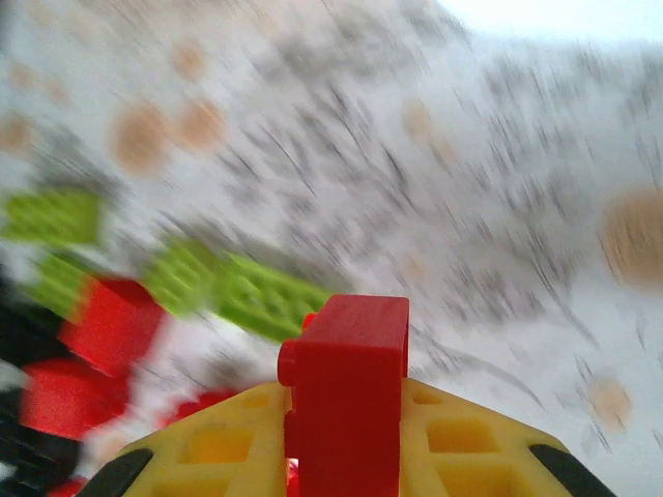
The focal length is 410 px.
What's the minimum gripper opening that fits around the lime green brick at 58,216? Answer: approx. 3.1 cm
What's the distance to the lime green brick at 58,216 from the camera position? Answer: approx. 22.7 cm
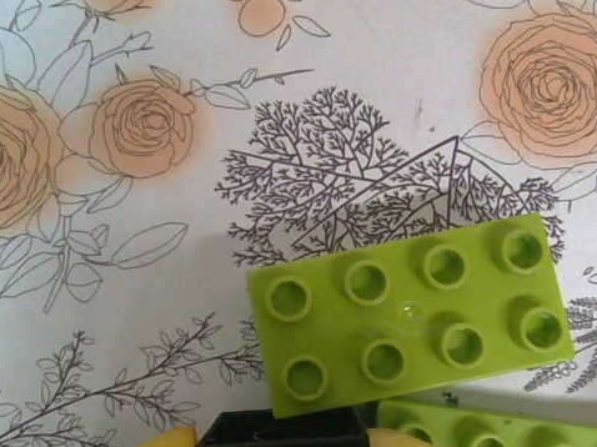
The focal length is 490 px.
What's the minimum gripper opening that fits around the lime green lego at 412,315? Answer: approx. 3.1 cm
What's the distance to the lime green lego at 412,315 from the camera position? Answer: approx. 9.9 cm
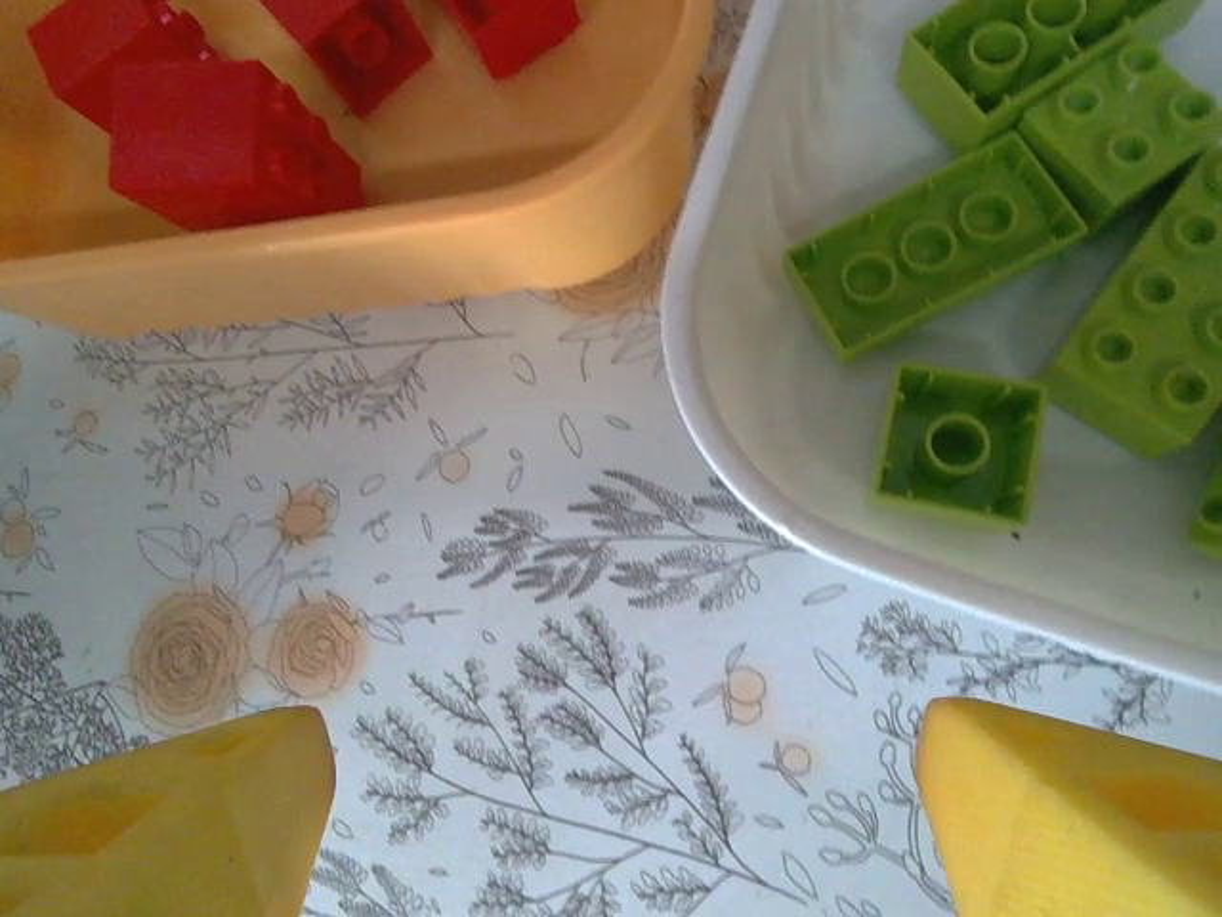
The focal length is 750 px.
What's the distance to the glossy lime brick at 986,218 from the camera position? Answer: approx. 18.1 cm
